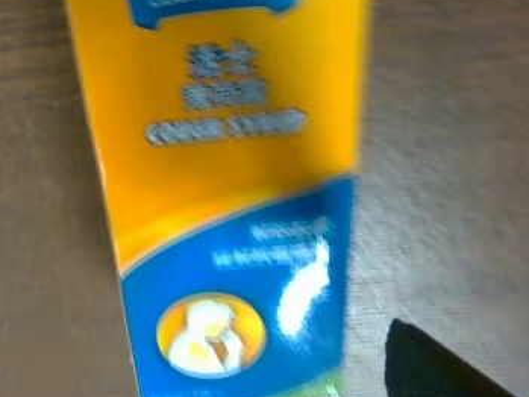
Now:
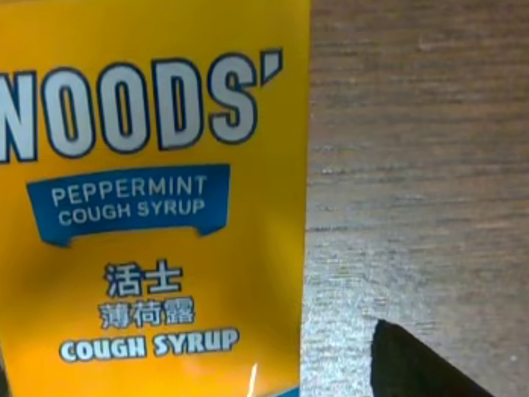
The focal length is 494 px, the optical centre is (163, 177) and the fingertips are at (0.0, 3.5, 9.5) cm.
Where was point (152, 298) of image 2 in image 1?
[228, 79]
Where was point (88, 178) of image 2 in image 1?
out of view
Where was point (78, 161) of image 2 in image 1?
out of view
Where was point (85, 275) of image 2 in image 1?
[170, 56]
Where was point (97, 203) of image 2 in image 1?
out of view
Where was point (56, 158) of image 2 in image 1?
out of view
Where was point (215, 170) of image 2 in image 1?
out of view
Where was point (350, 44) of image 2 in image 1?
out of view
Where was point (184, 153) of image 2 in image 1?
out of view
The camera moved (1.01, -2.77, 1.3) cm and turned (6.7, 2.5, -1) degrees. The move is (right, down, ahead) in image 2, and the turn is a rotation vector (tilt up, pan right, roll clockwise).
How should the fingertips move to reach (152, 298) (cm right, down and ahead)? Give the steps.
Same point in image 1: (228, 79)
Lens distortion: small
Corrected for the turn = (228, 79) rotated by (-6.7, -2.5, 1) degrees = (206, 139)
Shift in y = 139 − 298 = -159 px
Pixels from centre = 139 − 177 = -38 px
Depth = (focal length × move down − pixels from centre × move ahead) / shift = (494 × (-2.77) − (-38) × 1.3) / (-159) = (-1368.38 − (-49.4)) / (-159) = -1318.98 / (-159) = 8.3 cm
Right of the camera = (x − centre x) × depth / focal length = (152 − 163) × 8.3 / 494 = -0.2 cm
Down from the camera = (y − centre y) × depth / focal length = (298 − 177) × 8.3 / 494 = 2.0 cm
From the fingertips = (right, down, depth) − fingertips = (-0.2, 2.0, 8.3) − (0.0, 3.5, 9.5) = (-0.2, -1.5, -1.2) cm
If I closed now, would that point be between the fingertips? maybe
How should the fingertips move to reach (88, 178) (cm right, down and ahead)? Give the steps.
Same point in image 1: out of view, so can't triangulate
Depth by eye ≈ 7.7 cm
Right of the camera = (x − centre x) × depth / focal length = (88 − 163) × 7.7 / 494 = -1.2 cm
Down from the camera = (y − centre y) × depth / focal length = (178 − 177) × 7.7 / 494 = 0.0 cm
From the fingertips = (right, down, depth) − fingertips = (-1.2, 0.0, 7.7) − (0.0, 3.5, 9.5) = (-1.2, -3.5, -1.8) cm
If I closed now, would that point be between the fingertips? no
